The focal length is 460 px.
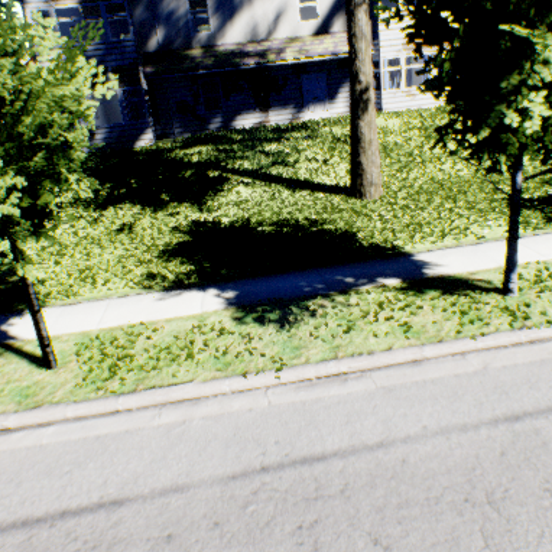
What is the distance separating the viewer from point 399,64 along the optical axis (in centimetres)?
2054

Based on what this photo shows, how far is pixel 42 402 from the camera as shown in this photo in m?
6.19

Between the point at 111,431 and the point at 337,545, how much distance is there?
295 cm

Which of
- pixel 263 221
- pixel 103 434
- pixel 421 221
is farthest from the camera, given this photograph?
pixel 263 221

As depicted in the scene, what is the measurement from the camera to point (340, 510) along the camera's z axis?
4.43m

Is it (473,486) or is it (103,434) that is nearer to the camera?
(473,486)

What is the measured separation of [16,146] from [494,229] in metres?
9.19

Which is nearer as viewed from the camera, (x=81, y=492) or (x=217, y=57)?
(x=81, y=492)

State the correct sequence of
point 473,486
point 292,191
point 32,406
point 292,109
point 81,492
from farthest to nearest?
point 292,109 > point 292,191 > point 32,406 > point 81,492 > point 473,486

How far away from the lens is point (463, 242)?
9.50 m

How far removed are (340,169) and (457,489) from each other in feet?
37.0

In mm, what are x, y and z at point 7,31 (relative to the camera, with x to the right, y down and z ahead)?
(-2897, -2661, 4710)

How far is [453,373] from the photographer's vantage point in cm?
598

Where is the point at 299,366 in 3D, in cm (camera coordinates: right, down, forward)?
(32, 114, 627)

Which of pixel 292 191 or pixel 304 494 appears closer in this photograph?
pixel 304 494

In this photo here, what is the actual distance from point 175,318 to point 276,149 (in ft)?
35.3

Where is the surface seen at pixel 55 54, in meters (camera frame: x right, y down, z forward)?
(-3.31, -3.35, 6.59)

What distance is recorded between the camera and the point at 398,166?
46.6 ft

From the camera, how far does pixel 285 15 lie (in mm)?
20120

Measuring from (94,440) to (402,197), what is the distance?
9.30 meters

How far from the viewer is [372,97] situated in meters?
11.3

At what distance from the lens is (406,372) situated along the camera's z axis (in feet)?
20.0

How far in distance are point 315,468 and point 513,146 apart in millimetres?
4211
